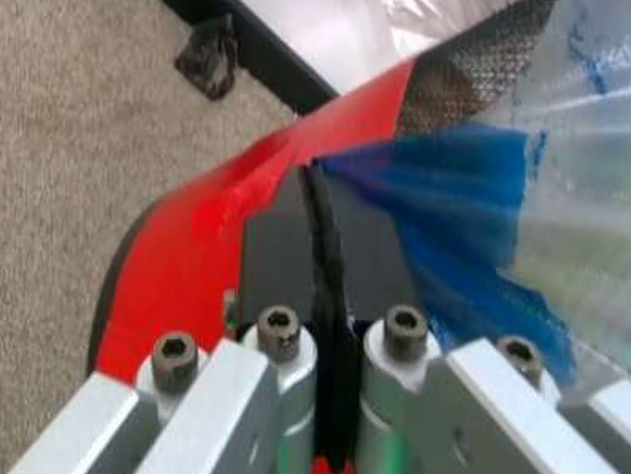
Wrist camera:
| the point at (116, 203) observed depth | 39.8 centimetres. |
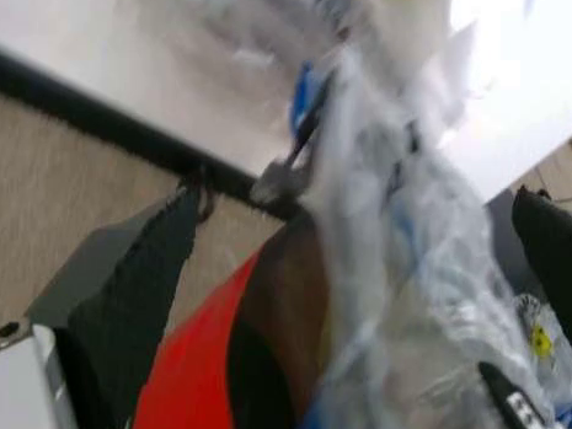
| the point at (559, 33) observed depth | 48.7 centimetres. |
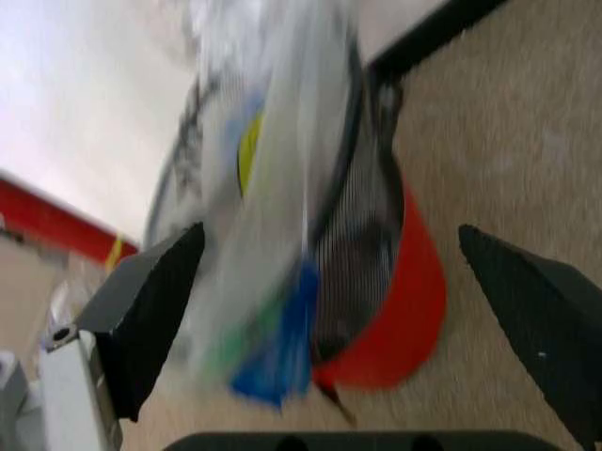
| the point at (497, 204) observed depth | 35.2 centimetres. |
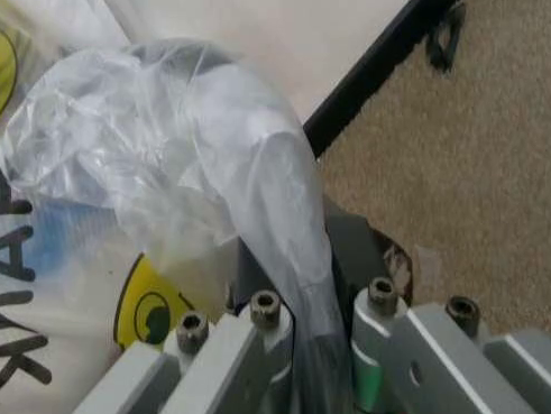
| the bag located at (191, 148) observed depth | 11.7 centimetres. |
